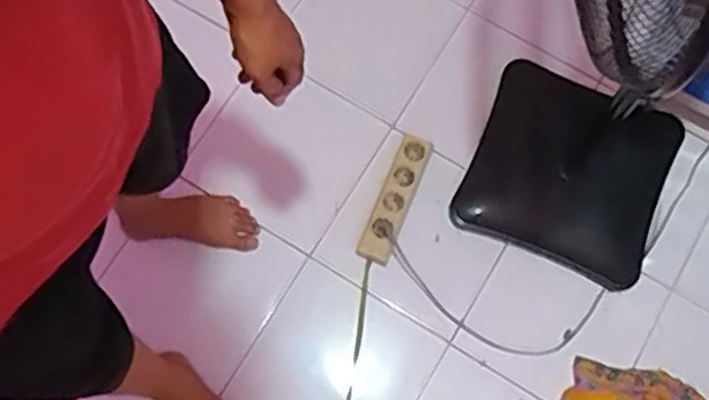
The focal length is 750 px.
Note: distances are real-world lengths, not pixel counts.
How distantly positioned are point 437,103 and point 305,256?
1.264 ft

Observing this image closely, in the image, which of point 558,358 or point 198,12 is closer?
point 558,358

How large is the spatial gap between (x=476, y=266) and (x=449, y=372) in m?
0.198

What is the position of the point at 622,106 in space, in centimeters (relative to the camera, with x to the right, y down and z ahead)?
(49.2, -17.1, 137.1)

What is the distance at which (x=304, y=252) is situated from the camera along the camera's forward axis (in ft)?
4.434

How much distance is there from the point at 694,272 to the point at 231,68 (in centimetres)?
92.8

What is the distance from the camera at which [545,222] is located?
1364mm

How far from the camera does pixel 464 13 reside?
4.884 ft

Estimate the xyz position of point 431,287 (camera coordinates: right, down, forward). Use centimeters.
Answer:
(13.7, 15.6, 133.8)

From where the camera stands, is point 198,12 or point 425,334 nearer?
point 425,334

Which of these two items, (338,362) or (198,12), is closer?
(338,362)

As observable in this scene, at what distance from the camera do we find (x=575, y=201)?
136.0 cm

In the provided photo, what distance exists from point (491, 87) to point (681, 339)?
57.5 centimetres

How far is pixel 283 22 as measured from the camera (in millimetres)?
695

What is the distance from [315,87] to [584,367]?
69.6cm

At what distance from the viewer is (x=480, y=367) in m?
1.292

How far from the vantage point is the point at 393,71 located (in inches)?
56.78

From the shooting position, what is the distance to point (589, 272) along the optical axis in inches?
52.42

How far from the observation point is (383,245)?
4.353 ft

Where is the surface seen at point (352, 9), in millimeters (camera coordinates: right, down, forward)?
(-3, -377, 1481)

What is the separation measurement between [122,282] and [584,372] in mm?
818
